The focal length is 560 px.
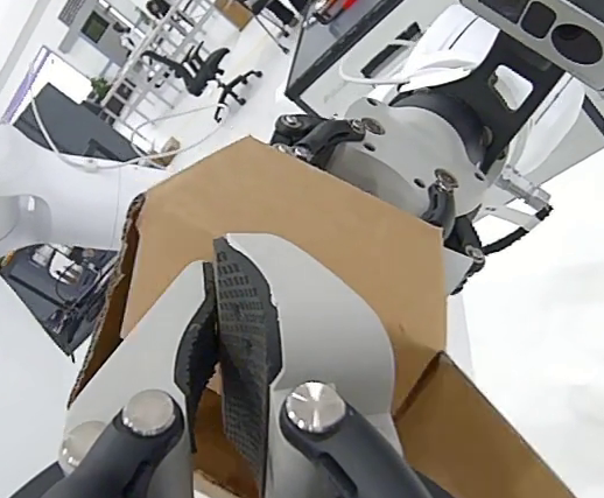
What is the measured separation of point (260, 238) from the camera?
0.11 metres

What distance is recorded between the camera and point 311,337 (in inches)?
3.63

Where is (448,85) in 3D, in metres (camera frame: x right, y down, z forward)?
(0.066, -0.075, 0.261)

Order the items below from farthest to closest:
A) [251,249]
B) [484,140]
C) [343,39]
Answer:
[343,39]
[484,140]
[251,249]

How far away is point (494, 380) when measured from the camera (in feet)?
2.06

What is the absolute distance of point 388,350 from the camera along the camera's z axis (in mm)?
95

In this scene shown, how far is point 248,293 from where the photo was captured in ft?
0.34

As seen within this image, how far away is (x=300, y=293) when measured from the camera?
0.321 feet

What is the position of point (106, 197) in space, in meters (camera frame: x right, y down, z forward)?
(-0.190, -0.050, 0.535)

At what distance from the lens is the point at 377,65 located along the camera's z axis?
976 millimetres

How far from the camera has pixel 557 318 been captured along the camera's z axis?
611 millimetres

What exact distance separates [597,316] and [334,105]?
61.8cm

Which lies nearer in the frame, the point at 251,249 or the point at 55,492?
the point at 55,492

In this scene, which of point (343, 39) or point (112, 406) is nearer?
point (112, 406)

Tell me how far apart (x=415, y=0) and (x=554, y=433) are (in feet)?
2.21

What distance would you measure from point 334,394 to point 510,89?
0.704ft

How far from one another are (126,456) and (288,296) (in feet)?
0.12
